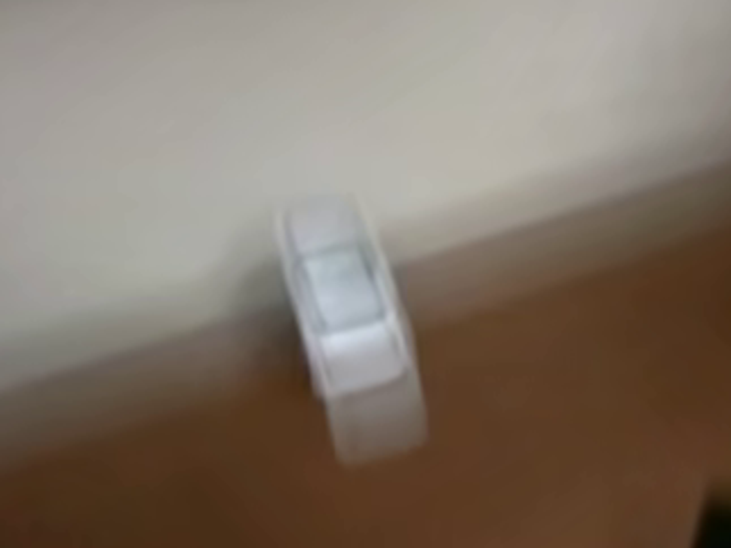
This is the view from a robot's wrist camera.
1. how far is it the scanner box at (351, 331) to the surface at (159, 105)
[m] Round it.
around 0.25 m
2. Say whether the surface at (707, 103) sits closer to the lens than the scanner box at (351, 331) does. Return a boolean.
false
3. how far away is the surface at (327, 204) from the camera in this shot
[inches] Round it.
around 28 in
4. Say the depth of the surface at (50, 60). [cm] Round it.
around 52 cm
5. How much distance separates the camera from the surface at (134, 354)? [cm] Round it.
around 72 cm
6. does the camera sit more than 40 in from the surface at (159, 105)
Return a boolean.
false
